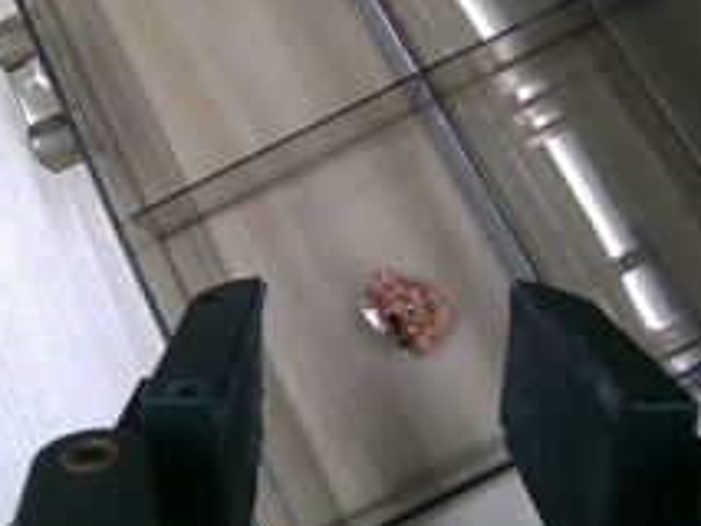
[request] Say whether point (505, 517) is located less than 0.07 meters from the camera that shot this.
(A) Yes
(B) No
[reply] B
[request] Depth of point (18, 24) from the viewer?
(A) 0.03 meters
(B) 0.09 meters
(C) 0.15 meters
(D) 0.05 meters
[reply] C
[request] Report the depth value at the open drawer at (278, 175).
(A) 0.04 meters
(B) 0.16 meters
(C) 0.08 meters
(D) 0.33 meters
[reply] B
[request] Give the depth of the small handle at (31, 90) relative to the camera.
(A) 0.15 meters
(B) 0.28 meters
[reply] A
[request] what depth is point (439, 231) at
(A) 0.08 meters
(B) 0.33 meters
(C) 0.16 meters
(D) 0.04 meters
[reply] C
[request] Is point (449, 356) out past 0.4 meters from the camera?
(A) Yes
(B) No
[reply] B
